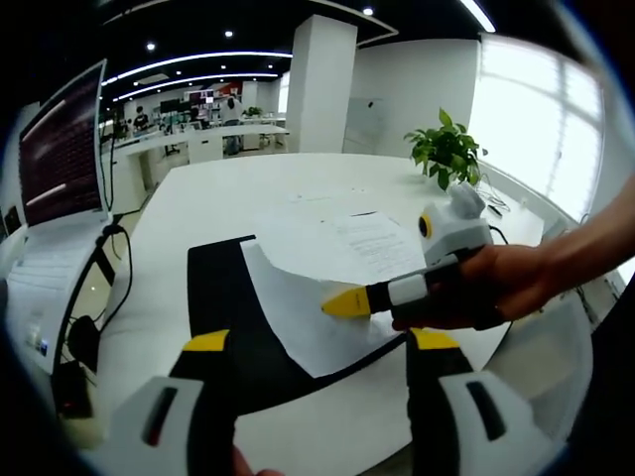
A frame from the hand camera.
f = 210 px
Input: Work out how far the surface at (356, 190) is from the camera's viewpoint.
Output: 2.3 feet
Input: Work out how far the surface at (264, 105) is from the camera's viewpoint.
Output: 20.3 feet
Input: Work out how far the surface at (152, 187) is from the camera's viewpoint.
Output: 7.8 feet
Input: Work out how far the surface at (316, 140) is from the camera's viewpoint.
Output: 9.2 feet
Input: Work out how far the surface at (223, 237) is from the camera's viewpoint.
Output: 1.3 feet
